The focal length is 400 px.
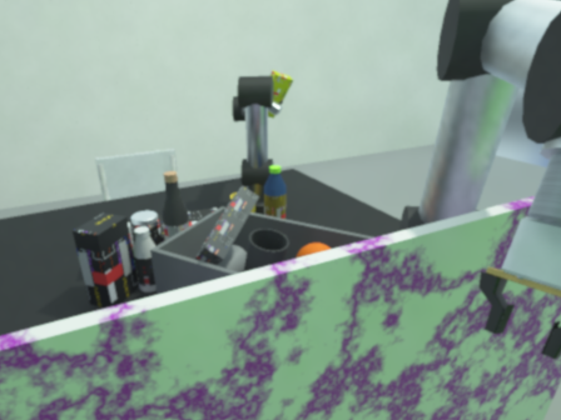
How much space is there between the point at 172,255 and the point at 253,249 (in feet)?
0.542

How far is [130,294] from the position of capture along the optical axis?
0.838m

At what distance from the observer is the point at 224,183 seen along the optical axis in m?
1.541

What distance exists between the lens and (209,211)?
122.4cm

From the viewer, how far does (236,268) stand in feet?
2.796

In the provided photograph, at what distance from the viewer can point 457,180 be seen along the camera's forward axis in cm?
63.0

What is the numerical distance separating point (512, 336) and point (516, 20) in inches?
20.01

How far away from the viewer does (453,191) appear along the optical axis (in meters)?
0.641

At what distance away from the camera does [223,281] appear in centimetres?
39.6

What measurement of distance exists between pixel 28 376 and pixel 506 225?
59.5 centimetres

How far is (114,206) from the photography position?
1.313 metres

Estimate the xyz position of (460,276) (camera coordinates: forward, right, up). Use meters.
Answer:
(0.574, 0.242, -0.094)

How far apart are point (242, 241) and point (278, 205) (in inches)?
6.85

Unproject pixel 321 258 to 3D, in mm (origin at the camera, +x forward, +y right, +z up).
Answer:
(445, 43, -54)

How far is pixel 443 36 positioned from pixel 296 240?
0.487m

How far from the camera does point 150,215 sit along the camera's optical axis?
0.974 metres

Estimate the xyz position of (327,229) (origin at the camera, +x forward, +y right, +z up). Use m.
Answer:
(0.880, 0.097, -0.044)
